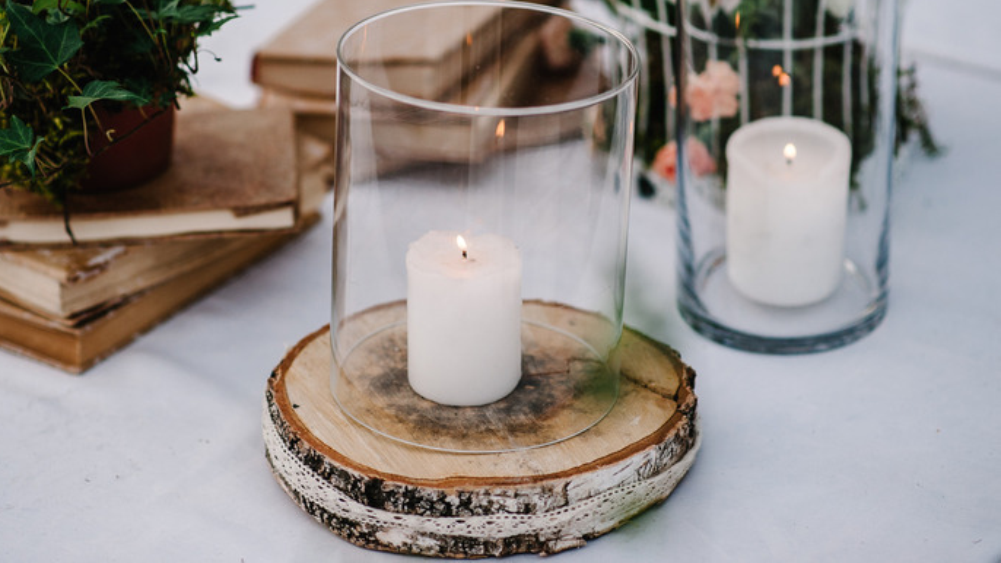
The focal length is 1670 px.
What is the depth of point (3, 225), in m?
0.909
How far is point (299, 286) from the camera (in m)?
0.997
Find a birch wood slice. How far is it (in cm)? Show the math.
Pixel: (482, 486)
Endpoints: (272, 468), (692, 460)
Size in pixels = sqrt((692 - 272)^2 + (468 - 460)^2) = 420 px
Actual size ≈ 19.7 cm
Depth = focal length * actual size / size in pixels = 1670 * 19.7 / 420 = 78.3 cm
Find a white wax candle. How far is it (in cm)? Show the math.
Pixel: (787, 209)
Endpoints: (784, 305), (790, 117)
Size in pixels = sqrt((790 - 784)^2 + (305 - 117)^2) = 188 px
Actual size ≈ 10.5 cm
Depth = focal length * actual size / size in pixels = 1670 * 10.5 / 188 = 93.3 cm
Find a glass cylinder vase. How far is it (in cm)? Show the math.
Pixel: (480, 223)
Endpoints: (472, 451), (489, 5)
Size in pixels = sqrt((489 - 472)^2 + (451 - 5)^2) = 446 px
Actual size ≈ 22.0 cm
Depth = focal length * actual size / size in pixels = 1670 * 22.0 / 446 = 82.4 cm
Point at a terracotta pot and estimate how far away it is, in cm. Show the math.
Pixel: (130, 148)
Endpoints: (82, 190), (174, 108)
Size in pixels = sqrt((174 - 82)^2 + (190 - 108)^2) = 123 px
Actual size ≈ 6.8 cm
Depth = focal length * actual size / size in pixels = 1670 * 6.8 / 123 = 92.3 cm
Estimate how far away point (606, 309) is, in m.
0.854
